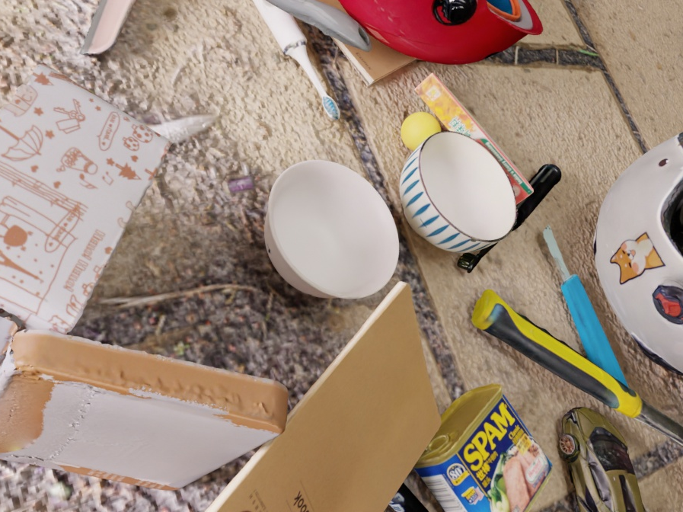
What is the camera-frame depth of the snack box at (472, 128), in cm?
72.6
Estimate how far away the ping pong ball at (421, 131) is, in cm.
70.5
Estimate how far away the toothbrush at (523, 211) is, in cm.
73.8
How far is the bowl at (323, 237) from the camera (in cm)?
56.4
